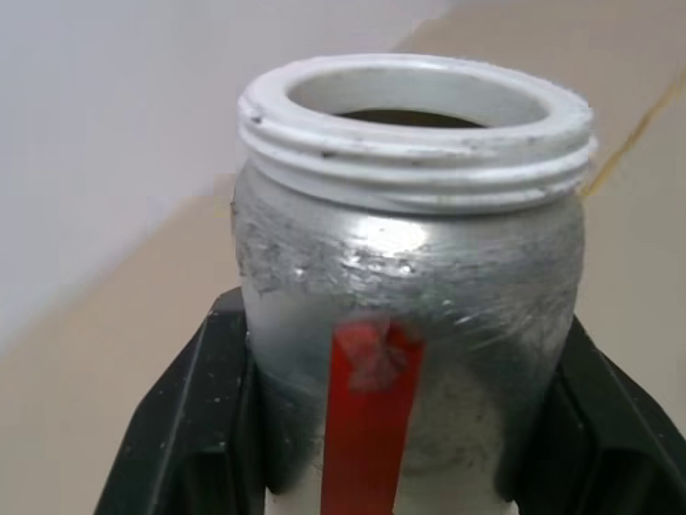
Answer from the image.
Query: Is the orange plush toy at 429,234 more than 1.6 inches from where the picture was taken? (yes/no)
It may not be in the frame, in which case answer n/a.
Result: n/a
